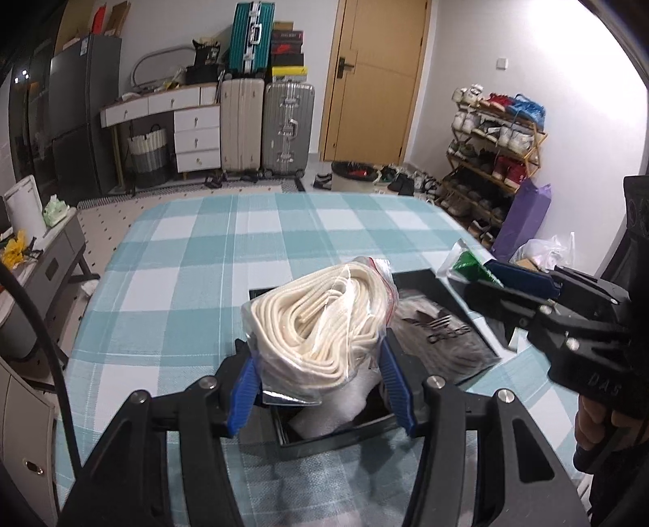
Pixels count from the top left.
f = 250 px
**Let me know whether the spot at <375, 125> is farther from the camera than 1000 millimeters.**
yes

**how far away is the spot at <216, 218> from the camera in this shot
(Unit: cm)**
That's 40.4 centimeters.

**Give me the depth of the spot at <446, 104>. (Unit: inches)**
Maybe 66.3 inches.

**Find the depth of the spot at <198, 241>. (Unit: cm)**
It's about 34.7 centimeters away.

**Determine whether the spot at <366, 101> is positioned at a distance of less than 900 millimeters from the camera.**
no

